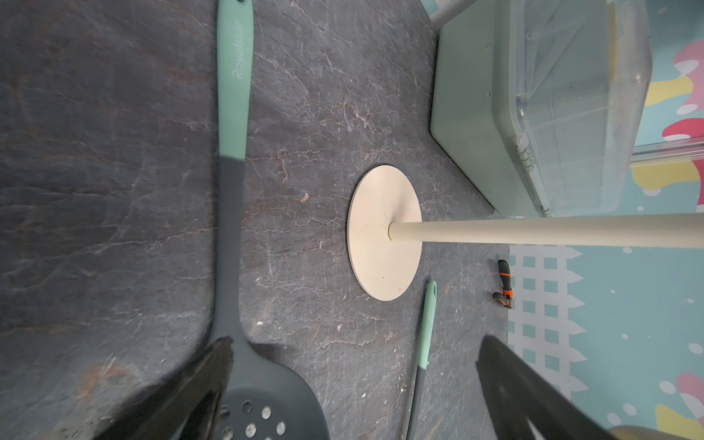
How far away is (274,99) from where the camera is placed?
18.2 cm

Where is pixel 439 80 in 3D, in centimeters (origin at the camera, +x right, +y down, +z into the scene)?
(12.6, -18.6, 36.5)

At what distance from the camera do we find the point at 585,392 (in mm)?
591

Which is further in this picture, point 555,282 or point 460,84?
point 555,282

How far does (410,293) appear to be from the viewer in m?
0.310

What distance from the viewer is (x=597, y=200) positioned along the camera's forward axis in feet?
1.482

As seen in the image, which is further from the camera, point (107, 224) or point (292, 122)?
point (292, 122)

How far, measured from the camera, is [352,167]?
0.796 feet

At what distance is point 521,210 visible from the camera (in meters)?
0.537

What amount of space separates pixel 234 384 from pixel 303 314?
6.0 cm

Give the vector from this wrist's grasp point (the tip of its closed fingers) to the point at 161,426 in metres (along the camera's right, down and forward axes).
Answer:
(-0.050, 0.000, -0.033)

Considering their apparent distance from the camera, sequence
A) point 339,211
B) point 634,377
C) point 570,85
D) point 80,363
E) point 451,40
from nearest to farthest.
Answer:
point 80,363
point 339,211
point 570,85
point 451,40
point 634,377

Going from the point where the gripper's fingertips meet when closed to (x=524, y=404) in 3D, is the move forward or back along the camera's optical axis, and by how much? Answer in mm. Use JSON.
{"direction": "back", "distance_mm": 24}

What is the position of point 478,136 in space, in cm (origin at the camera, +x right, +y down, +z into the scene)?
(16.2, -9.5, 32.3)

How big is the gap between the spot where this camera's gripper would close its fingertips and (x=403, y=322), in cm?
22.2

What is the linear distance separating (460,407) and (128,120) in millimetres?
535

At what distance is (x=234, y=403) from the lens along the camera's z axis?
0.490 feet

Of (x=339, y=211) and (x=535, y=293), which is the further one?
(x=535, y=293)

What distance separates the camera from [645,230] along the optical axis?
0.143m

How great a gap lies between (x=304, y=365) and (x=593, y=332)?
2.543ft

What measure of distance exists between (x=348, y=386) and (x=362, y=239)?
0.416ft

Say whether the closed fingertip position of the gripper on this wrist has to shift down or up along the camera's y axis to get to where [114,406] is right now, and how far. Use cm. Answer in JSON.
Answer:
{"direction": "down", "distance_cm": 3.4}

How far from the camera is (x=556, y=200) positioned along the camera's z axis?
0.463m

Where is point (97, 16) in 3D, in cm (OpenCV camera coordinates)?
(-12.2, -8.8, 11.6)

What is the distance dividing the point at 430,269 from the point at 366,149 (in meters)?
0.193

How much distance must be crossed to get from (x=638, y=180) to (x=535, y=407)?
2.937ft

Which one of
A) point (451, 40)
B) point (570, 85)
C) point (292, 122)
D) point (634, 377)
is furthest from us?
point (634, 377)
